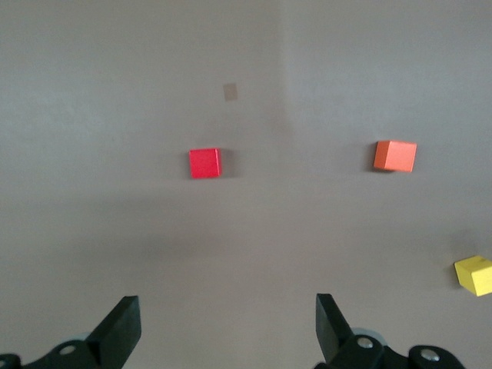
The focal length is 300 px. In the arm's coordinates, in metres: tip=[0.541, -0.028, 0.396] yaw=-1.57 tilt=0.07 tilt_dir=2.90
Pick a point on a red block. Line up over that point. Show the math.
Red block: at (205, 164)
Going straight down, the gripper lands at: (246, 187)
Offset right in the image ≈ -0.070 m
Offset up in the image ≈ 0.047 m
Image right, in the arm's axes = (cos(yaw), sin(yaw)) = (cos(-1.57), sin(-1.57)) = (0.001, -1.000)
Image up, in the arm's axes = (-sin(yaw), cos(yaw)) = (1.000, 0.001)
Move = offset right × image right + offset up × image up = -0.070 × (0.001, -1.000) + 0.047 × (1.000, 0.001) = (0.047, 0.070) m
Goal = tip + move = (0.541, -0.028) + (0.047, 0.070) = (0.588, 0.042) m
Length of the move = √(0.047² + 0.070²) = 0.084 m
Lined up before the move (within 0.02 m)? 0.084 ≥ 0.02, so no
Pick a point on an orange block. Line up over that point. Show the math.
Orange block: at (395, 155)
Going straight down, the gripper lands at: (246, 187)
Offset right in the image ≈ 0.255 m
Offset up in the image ≈ 0.057 m
Image right, in the arm's axes = (cos(yaw), sin(yaw)) = (cos(-1.57), sin(-1.57)) = (0.001, -1.000)
Image up, in the arm's axes = (-sin(yaw), cos(yaw)) = (1.000, 0.001)
Move = offset right × image right + offset up × image up = 0.255 × (0.001, -1.000) + 0.057 × (1.000, 0.001) = (0.057, -0.255) m
Goal = tip + move = (0.541, -0.028) + (0.057, -0.255) = (0.598, -0.283) m
Length of the move = √(0.057² + (-0.255)²) = 0.261 m
Lined up before the move (within 0.02 m)? 0.261 ≥ 0.02, so no
